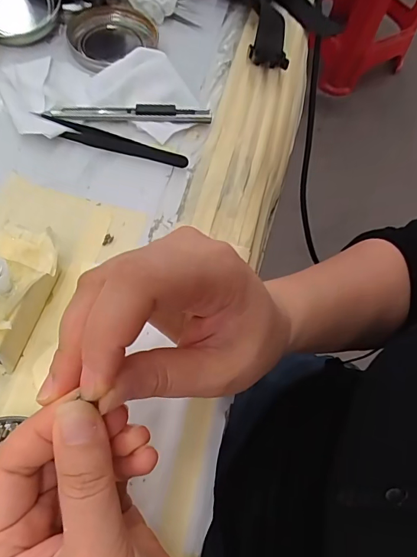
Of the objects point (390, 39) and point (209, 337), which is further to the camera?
point (390, 39)

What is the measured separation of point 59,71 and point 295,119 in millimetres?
207

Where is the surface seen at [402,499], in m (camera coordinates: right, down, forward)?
(0.089, 0.104, 0.182)

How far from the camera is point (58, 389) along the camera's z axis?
0.428 feet

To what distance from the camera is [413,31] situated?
1.82 metres

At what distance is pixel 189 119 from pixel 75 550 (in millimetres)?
317

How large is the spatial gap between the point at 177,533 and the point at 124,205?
22.3 centimetres

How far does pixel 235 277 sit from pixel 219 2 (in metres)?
0.39

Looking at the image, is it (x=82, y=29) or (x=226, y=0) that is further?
(x=226, y=0)

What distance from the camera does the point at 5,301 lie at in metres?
0.20

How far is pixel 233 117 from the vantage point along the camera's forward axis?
351mm

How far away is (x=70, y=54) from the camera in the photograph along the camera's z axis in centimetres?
36.5

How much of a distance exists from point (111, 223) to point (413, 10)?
6.266 feet

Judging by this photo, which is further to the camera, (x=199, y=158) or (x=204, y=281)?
(x=199, y=158)

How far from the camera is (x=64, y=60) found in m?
0.36

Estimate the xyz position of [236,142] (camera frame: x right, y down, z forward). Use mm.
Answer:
(17, -101, 338)

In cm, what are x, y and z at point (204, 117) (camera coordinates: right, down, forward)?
(-0.8, -12.3, 34.7)

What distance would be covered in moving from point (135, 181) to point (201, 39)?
179mm

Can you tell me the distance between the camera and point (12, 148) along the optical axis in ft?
1.00

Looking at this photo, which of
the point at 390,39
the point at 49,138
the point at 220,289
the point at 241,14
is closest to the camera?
the point at 220,289

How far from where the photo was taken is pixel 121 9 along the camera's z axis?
40.0 centimetres

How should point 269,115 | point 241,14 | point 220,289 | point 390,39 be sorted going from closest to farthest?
point 220,289, point 269,115, point 241,14, point 390,39

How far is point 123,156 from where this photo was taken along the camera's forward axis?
0.32m
